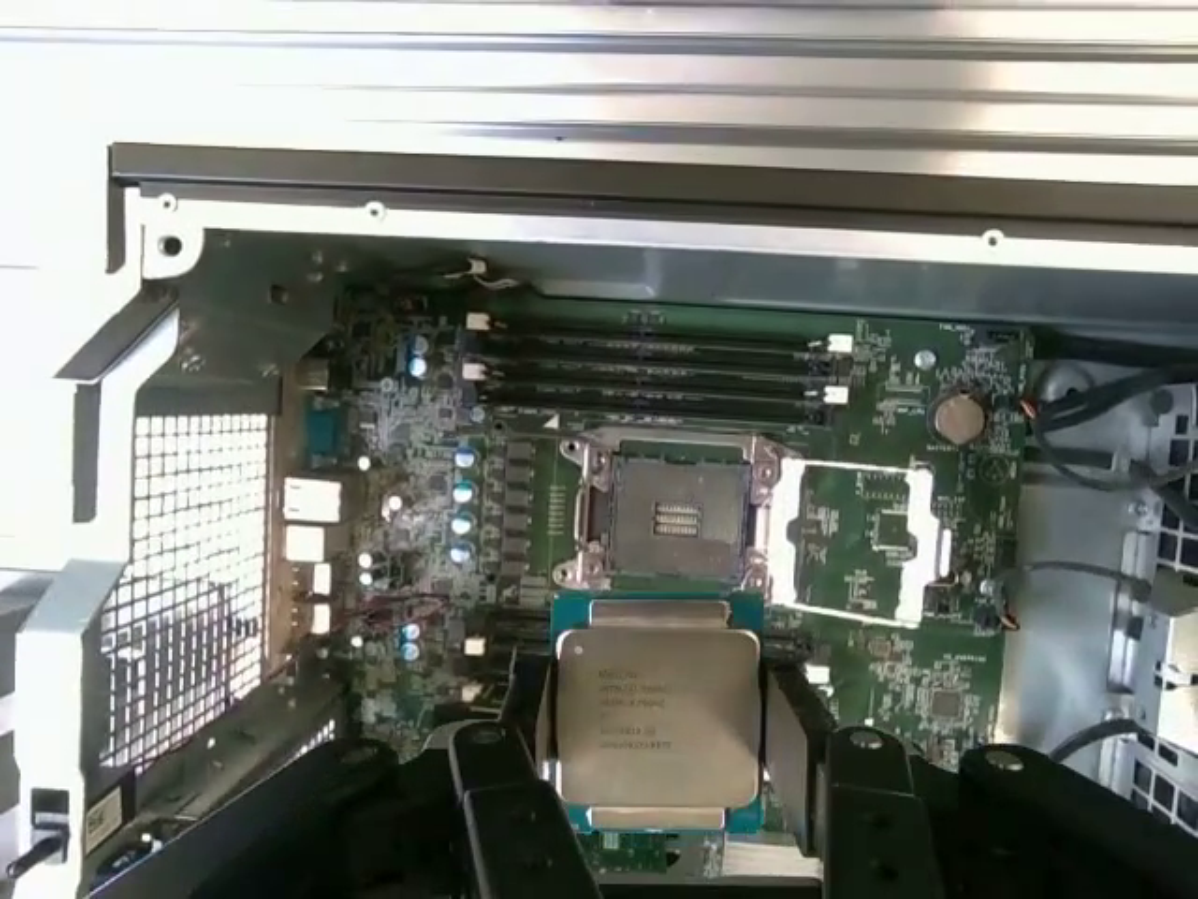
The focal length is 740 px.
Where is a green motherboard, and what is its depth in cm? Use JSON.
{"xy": [820, 463], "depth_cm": 31.2}
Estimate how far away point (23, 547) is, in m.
0.364
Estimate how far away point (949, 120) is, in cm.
15.6
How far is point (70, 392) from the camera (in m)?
0.192
